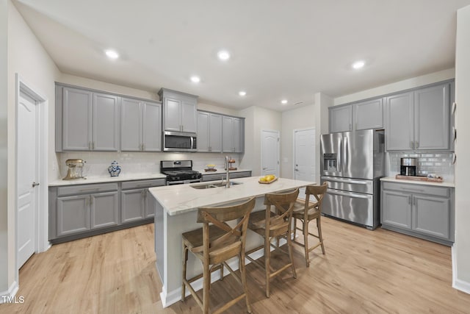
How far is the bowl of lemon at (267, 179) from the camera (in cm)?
256.2
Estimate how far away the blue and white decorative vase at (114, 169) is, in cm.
346.1
